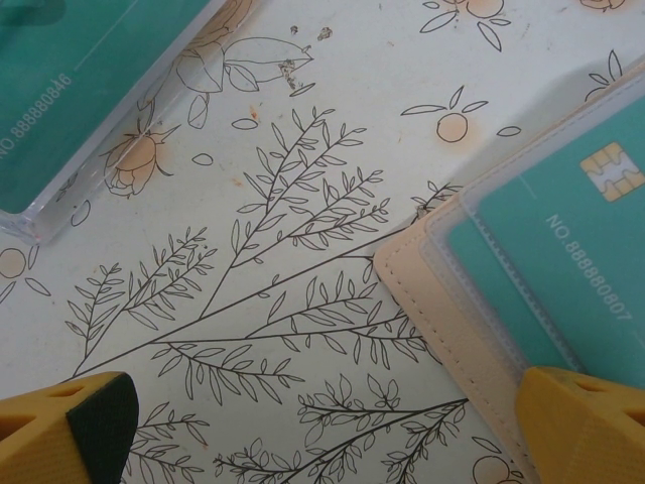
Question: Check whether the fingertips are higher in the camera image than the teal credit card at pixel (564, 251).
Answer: no

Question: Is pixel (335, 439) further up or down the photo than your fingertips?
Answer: down

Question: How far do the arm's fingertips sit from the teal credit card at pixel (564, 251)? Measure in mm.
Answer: approx. 65mm

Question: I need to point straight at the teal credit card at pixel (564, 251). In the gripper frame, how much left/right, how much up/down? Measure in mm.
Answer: right by 56mm; up by 30mm

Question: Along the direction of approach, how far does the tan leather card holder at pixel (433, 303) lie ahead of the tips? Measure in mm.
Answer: approx. 16mm

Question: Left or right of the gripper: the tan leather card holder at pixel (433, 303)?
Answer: right

